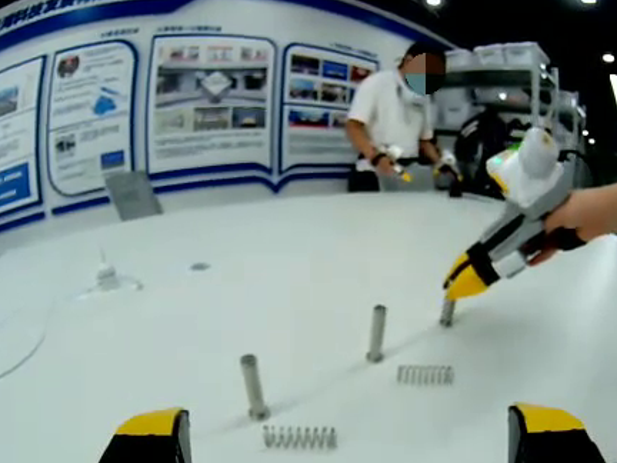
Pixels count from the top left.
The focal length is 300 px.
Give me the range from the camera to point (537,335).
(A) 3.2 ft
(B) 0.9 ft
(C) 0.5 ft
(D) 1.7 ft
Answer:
B
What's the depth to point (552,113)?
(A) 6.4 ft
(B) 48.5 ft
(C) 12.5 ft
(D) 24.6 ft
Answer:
A
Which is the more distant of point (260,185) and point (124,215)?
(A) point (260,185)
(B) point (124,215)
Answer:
A
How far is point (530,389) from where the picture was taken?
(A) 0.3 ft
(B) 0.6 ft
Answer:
B
